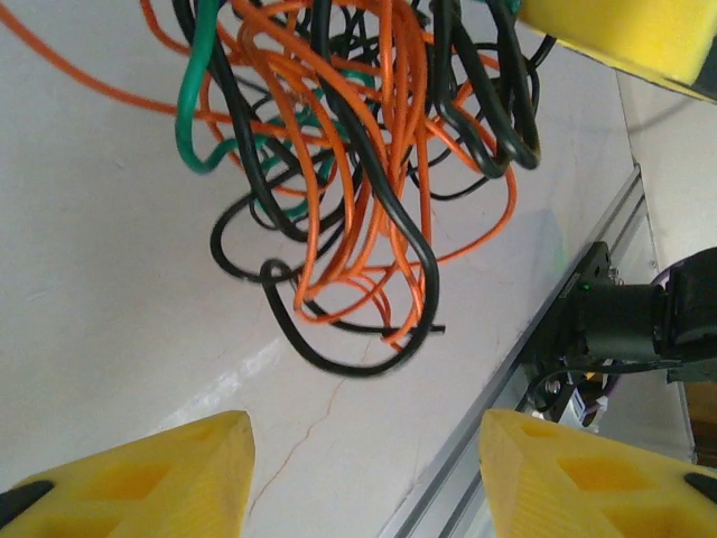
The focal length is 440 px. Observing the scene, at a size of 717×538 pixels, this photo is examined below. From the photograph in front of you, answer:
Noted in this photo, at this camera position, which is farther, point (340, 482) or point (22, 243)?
point (340, 482)

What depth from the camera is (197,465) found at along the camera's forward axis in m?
0.068

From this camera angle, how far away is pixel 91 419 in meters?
0.126

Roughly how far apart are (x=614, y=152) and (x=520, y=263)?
278 millimetres

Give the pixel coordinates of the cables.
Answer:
(359, 202)

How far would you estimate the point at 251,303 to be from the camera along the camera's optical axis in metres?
0.165

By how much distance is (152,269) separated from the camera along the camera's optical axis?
140 millimetres

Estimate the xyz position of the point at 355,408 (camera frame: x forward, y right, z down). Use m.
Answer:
(0.199, -0.002, 0.063)

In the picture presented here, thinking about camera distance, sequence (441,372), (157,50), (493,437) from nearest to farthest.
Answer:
(493,437) < (157,50) < (441,372)

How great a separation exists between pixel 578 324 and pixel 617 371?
4.7 cm

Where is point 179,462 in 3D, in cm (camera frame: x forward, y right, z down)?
(7.0, -2.9, 3.1)

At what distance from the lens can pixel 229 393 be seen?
0.515ft

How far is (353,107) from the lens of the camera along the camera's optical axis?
7.3 centimetres

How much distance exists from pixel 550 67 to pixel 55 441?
1.385 ft

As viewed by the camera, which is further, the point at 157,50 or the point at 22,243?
the point at 157,50

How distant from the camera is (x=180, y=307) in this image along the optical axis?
0.146 metres

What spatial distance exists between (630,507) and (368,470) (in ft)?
0.528

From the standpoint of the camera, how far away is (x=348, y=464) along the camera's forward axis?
19.5 centimetres
